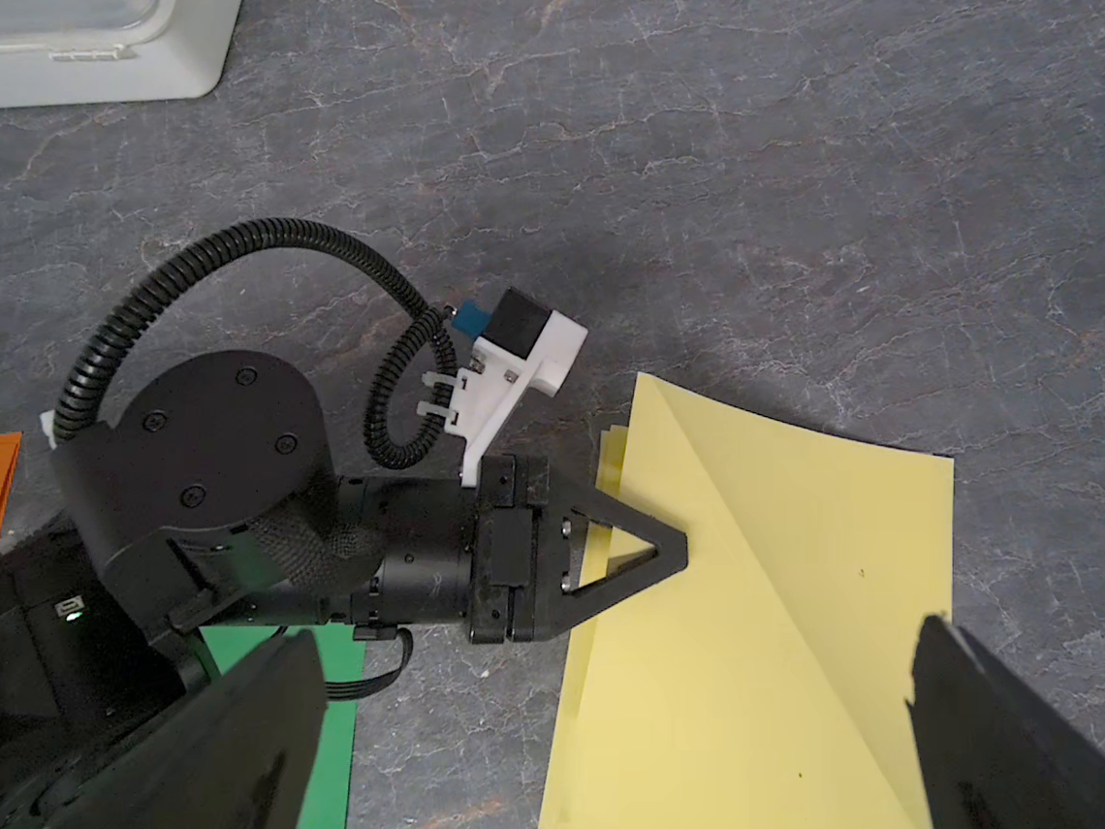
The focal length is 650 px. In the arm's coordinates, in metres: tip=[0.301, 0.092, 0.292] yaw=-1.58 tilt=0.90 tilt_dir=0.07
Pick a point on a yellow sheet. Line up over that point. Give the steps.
Yellow sheet: at (731, 764)
Going straight down, the gripper lands at: (653, 655)
Gap right in the picture: about 0.038 m
Gap up in the picture: about -0.046 m
Picture right, in the arm's axes = (cos(yaw), sin(yaw)) = (cos(-1.58), sin(-1.58)) = (-0.009, -1.000)
Picture up, in the arm's axes = (-sin(yaw), cos(yaw)) = (1.000, -0.009)
Move = gap right * picture right + gap up * picture up = 0.038 * (-0.009, -1.000) + (-0.046) * (1.000, -0.009) = (-0.046, -0.038) m
Goal = tip + move = (0.301, 0.092) + (-0.046, -0.038) = (0.255, 0.054) m
Length of the move = sqrt((-0.046)^2 + (-0.038)^2) = 0.060 m
Lined up to begin with (within 0.02 m)? 0.060 >= 0.02, so no
